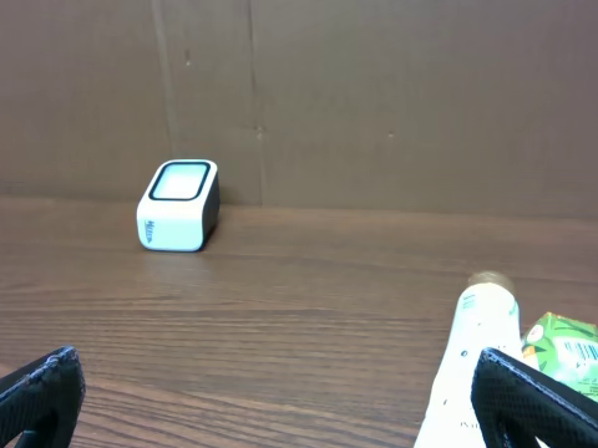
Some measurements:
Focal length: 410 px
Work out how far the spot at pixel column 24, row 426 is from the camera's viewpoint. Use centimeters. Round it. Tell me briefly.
The spot at pixel column 24, row 426 appears at a camera distance of 7 centimeters.

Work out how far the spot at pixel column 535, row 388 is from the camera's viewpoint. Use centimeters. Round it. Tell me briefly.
The spot at pixel column 535, row 388 appears at a camera distance of 7 centimeters.

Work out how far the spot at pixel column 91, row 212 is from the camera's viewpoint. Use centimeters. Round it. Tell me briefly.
The spot at pixel column 91, row 212 appears at a camera distance of 65 centimeters.

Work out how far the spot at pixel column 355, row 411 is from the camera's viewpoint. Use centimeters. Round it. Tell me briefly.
The spot at pixel column 355, row 411 appears at a camera distance of 30 centimeters.

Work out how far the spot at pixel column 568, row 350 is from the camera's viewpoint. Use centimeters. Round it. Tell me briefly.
The spot at pixel column 568, row 350 appears at a camera distance of 28 centimeters.

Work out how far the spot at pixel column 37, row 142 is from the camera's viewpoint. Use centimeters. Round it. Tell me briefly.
The spot at pixel column 37, row 142 appears at a camera distance of 70 centimeters.

